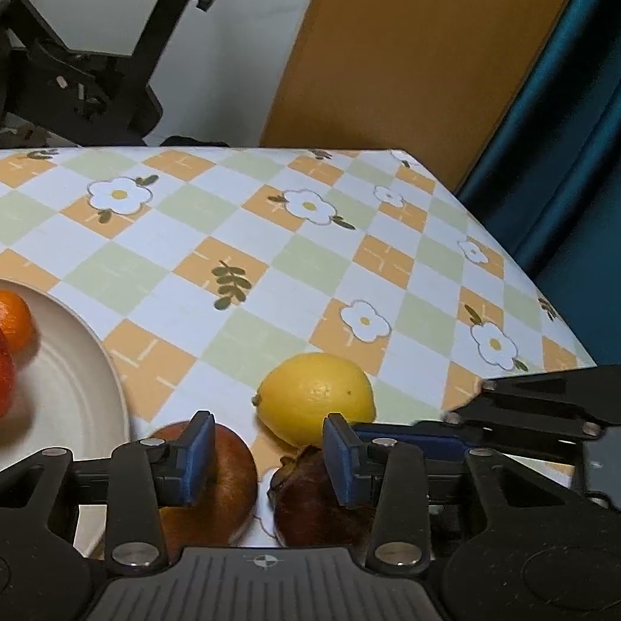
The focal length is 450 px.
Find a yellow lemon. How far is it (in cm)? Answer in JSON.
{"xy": [315, 398], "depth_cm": 21.9}
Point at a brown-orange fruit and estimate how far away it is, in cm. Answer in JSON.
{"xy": [225, 495], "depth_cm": 16.7}
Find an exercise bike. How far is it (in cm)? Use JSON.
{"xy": [48, 51], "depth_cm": 65.3}
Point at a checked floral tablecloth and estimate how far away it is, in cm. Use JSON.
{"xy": [180, 246], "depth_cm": 33.4}
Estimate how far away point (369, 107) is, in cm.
56.0
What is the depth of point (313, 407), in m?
0.219
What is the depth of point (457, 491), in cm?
9.0
